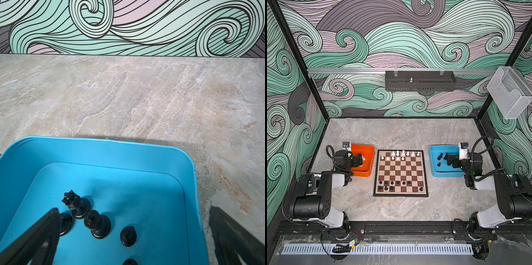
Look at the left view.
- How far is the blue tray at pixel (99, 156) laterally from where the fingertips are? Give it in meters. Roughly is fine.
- Left 0.04 m.
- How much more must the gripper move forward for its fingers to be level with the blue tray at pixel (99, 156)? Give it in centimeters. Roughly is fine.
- 8 cm.
